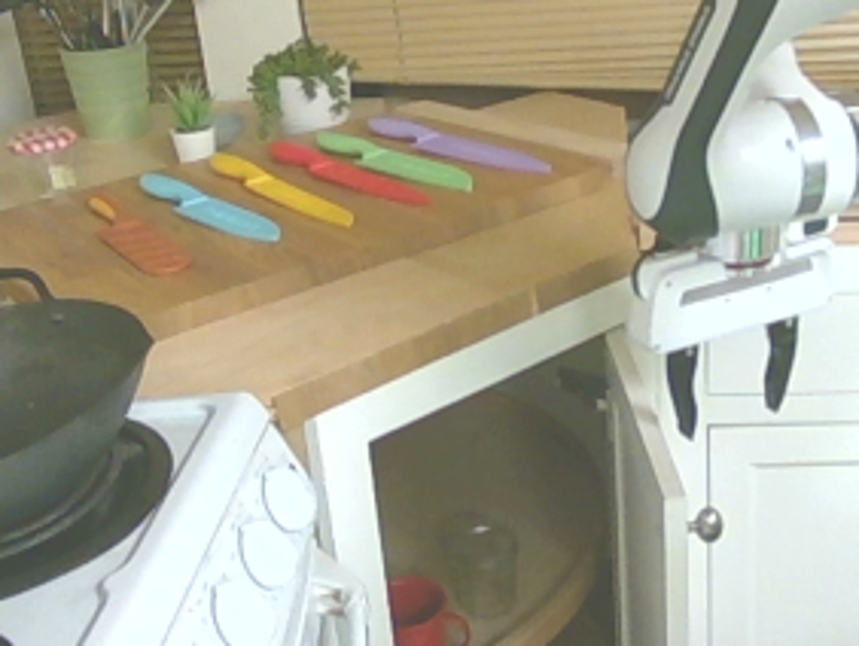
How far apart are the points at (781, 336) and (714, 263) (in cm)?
12.1
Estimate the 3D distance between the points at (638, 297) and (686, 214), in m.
0.167
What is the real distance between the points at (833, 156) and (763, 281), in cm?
19.1
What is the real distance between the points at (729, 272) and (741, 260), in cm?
1.7
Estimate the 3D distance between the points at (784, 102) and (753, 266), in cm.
17.0
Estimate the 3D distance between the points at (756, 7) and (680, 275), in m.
0.299
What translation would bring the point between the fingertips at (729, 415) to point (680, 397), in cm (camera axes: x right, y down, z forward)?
-4.9, -2.0, -3.2
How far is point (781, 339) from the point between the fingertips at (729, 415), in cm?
8.5
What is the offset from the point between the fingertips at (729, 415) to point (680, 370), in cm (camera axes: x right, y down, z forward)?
-5.2, -4.6, -5.3
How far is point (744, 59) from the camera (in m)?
0.780
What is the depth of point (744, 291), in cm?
103.6
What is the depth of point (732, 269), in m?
1.015
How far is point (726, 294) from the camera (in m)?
1.028
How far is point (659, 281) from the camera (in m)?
0.993
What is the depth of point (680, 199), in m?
0.855
